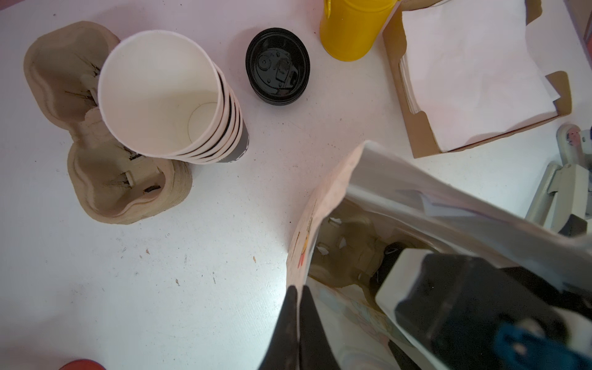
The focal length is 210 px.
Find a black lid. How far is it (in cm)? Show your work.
Pixel: (278, 62)
Endpoints: (248, 76), (308, 56)
Size in the image = √((308 − 248)² + (76 − 56)²) = 63 px
Physical size ≈ 9.0 cm
Distance from the camera = focal length × physical size / size in the image = 210 × 9.0 / 63 = 30.0 cm
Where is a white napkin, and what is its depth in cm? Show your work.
Pixel: (475, 77)
Endpoints: (411, 86), (526, 49)
Size in the image = √((526 − 411)² + (86 − 49)²) = 121 px
Physical size ≈ 19.2 cm
Distance from the camera = focal length × physical size / size in the image = 210 × 19.2 / 121 = 33.3 cm
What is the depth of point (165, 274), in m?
0.32
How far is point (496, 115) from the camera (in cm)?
30.8
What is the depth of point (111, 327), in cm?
31.7
